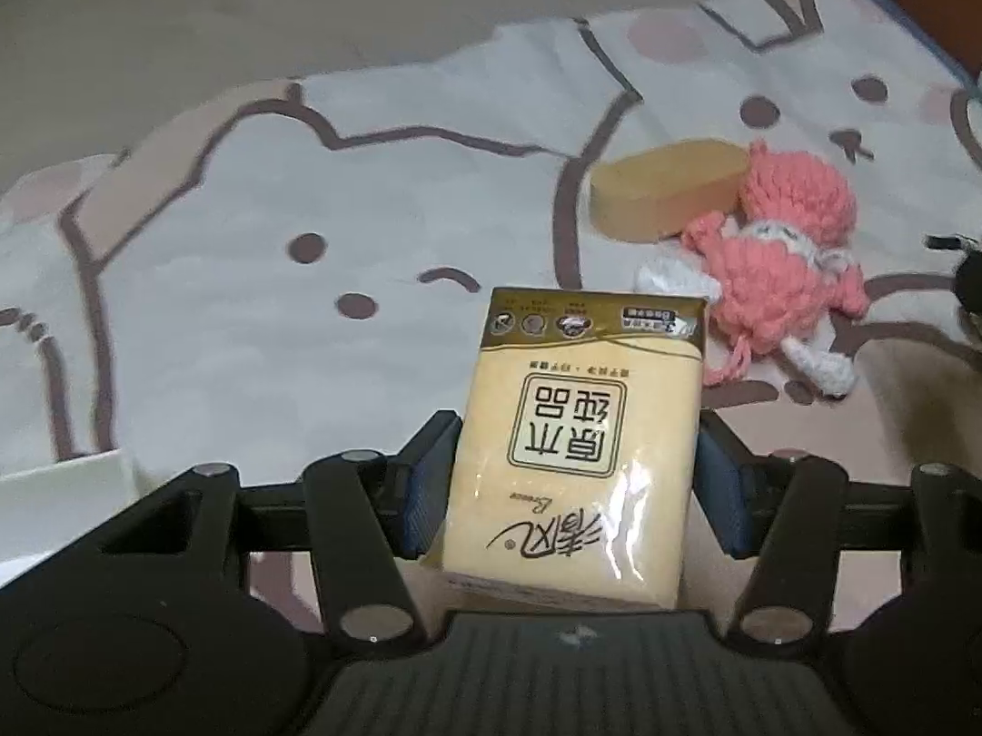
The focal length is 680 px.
Operator: If the camera may only move in a straight line, which of the pink knitted doll at pixel [778, 260] or the yellow tissue pack at pixel [579, 415] is the longer trip to bump? Format: JSON
Robot: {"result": "the pink knitted doll"}
Operator: In this frame rotated by 180 degrees, is the yellow tissue pack at pixel [579, 415] to the left or right of the pink knitted doll at pixel [778, 260]? Format: JSON
Robot: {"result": "right"}
Operator: If this photo were rotated 90 degrees counterclockwise, would the pink knitted doll at pixel [778, 260] end up nearer the top or bottom? Format: JSON
Robot: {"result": "top"}
Operator: If you ran np.fliplr on the photo, which side would the oval wooden box at pixel [665, 188] appear on, left or right? Format: JSON
Robot: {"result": "left"}
Operator: If the photo is cropped starting at the lower edge, would the pink knitted doll at pixel [778, 260] be removed before the yellow tissue pack at pixel [579, 415]? Format: JSON
Robot: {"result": "no"}
